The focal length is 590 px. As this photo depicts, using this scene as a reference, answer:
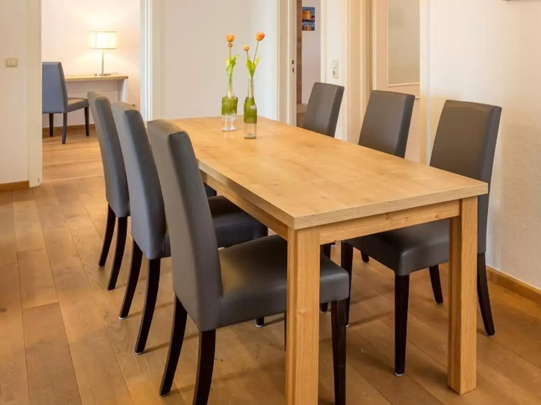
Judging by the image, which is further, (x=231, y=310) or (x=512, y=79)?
(x=512, y=79)

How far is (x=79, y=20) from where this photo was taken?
8338 mm

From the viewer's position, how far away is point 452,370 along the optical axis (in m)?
2.11

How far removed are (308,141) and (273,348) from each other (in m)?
1.03

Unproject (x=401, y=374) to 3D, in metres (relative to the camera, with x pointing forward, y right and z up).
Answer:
(2.23, 0.49, -0.64)

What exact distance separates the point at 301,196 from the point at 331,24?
2838 millimetres

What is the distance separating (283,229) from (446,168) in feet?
3.67

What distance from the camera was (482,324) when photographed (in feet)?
8.56

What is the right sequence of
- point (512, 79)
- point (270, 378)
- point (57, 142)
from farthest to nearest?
point (57, 142)
point (512, 79)
point (270, 378)

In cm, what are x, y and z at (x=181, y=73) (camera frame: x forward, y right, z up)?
(568, -85, 125)

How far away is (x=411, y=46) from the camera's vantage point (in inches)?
173

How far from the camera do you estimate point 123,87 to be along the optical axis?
28.3 ft

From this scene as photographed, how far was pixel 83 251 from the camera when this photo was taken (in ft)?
12.1

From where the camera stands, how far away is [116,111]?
2489 millimetres

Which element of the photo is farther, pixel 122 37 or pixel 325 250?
pixel 122 37

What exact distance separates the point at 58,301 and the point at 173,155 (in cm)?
158

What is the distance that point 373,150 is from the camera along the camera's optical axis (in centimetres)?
274

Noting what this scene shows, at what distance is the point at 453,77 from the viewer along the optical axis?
321cm

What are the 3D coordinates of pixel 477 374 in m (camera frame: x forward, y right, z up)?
(2.20, 0.78, -0.64)

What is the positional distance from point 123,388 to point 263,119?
2133 mm

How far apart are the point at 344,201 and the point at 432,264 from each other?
0.69 meters

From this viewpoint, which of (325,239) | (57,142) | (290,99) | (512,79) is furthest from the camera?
(57,142)

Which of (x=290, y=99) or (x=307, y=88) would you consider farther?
(x=307, y=88)
